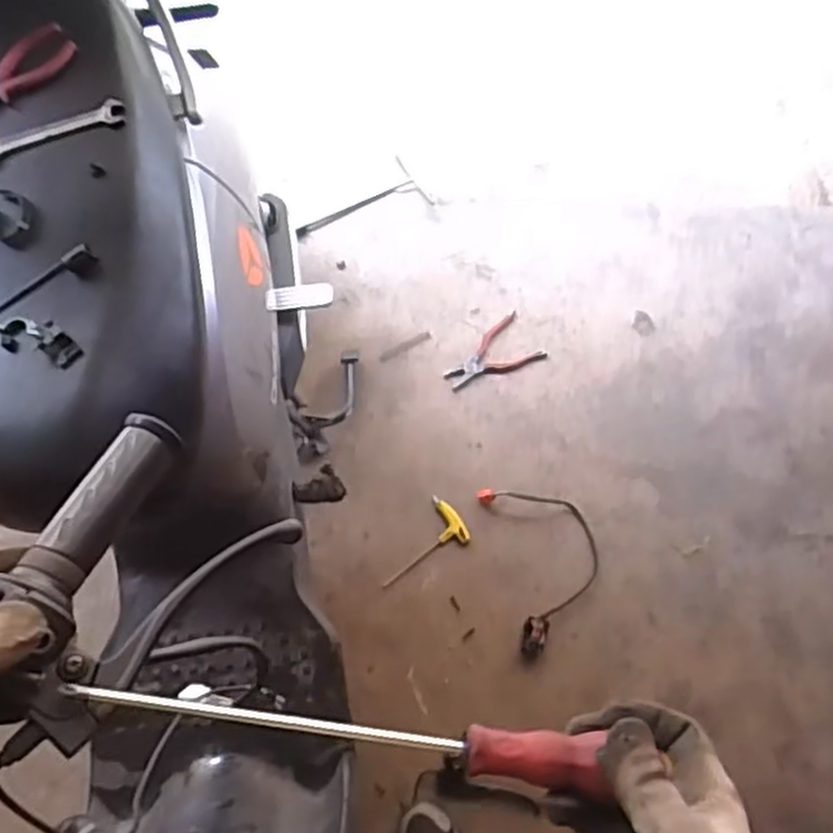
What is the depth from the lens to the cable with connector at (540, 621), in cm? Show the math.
Edge pixels: (484, 488), (533, 661)
Physical size across the view ~ 32.4 cm
Apparent size = sqrt((533 - 484)**2 + (661 - 488)**2) = 180 px
Focal length ~ 740 px
Depth = focal length * physical size / apparent size = 740 * 32.4 / 180 = 133.2 cm
